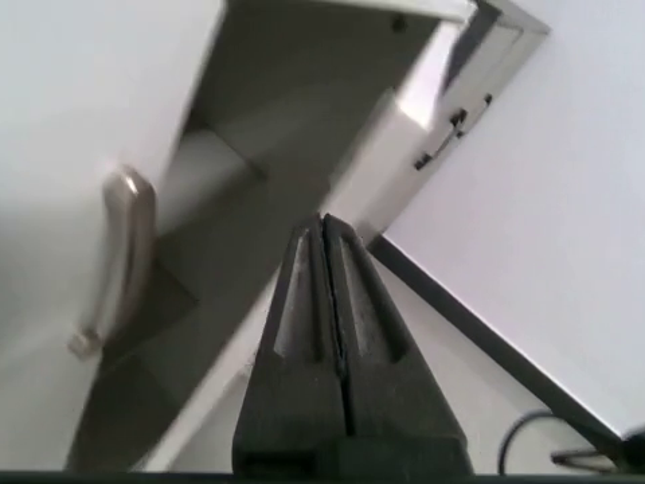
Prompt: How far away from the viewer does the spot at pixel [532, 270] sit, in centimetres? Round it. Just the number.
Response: 108

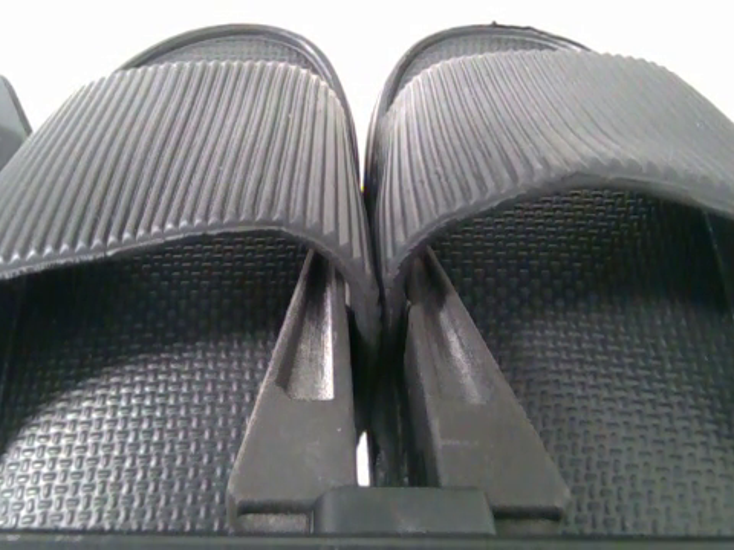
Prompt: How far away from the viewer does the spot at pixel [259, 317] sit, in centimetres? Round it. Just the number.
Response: 11

